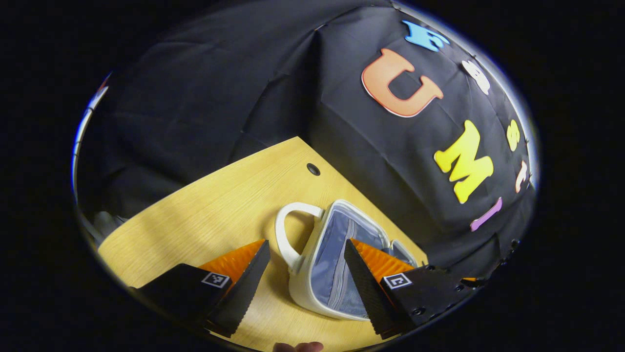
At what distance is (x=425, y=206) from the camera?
54.3 centimetres

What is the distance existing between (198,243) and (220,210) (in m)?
0.07

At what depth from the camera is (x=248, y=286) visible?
0.07 metres

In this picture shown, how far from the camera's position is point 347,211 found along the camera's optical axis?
30.7 centimetres

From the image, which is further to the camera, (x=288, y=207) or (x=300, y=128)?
(x=300, y=128)

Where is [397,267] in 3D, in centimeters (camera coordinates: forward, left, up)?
(8.1, -6.2, -7.3)

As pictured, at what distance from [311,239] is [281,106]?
52.4 cm

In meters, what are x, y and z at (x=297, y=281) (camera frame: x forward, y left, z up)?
(0.138, 0.016, -0.132)

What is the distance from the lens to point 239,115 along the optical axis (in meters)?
0.48

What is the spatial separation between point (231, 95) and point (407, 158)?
0.68 metres

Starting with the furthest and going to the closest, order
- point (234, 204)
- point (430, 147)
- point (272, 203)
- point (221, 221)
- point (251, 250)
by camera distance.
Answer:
point (430, 147) → point (272, 203) → point (234, 204) → point (221, 221) → point (251, 250)

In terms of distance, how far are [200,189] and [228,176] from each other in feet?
0.21

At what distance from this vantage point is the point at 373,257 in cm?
10.2

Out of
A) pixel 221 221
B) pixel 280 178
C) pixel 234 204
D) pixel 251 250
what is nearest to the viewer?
pixel 251 250

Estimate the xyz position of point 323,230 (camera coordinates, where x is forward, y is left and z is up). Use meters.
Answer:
(0.203, -0.016, -0.082)

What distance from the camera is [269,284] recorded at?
0.499 feet

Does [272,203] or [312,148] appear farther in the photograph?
[312,148]

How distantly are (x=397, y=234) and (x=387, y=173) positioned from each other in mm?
312

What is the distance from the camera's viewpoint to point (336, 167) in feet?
1.95

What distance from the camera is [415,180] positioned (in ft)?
1.70

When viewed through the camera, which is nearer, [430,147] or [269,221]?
[269,221]

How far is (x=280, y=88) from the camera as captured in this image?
47.6cm

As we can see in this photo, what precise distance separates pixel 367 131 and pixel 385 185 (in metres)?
0.25
